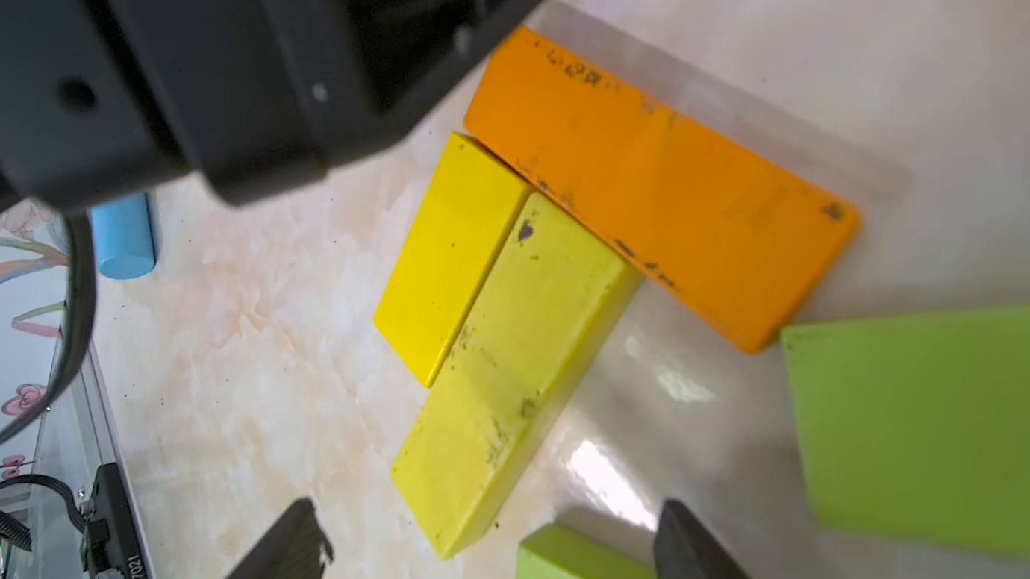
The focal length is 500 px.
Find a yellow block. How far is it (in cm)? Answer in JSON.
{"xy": [558, 289], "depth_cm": 11.1}
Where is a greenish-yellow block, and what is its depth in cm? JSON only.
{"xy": [1026, 429], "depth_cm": 6.5}
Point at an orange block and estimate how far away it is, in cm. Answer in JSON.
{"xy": [728, 230], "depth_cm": 8.9}
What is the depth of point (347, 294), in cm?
18.7
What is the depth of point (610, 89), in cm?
10.4
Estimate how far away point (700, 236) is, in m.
0.092
